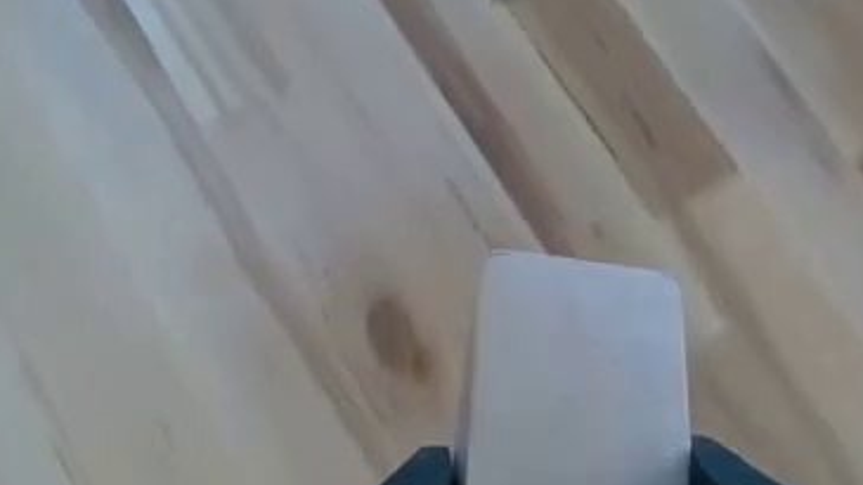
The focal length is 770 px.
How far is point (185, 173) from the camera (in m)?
0.283
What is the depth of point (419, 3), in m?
0.314
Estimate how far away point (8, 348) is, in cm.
25.9
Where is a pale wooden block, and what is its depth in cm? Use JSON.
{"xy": [575, 417], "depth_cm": 10.8}
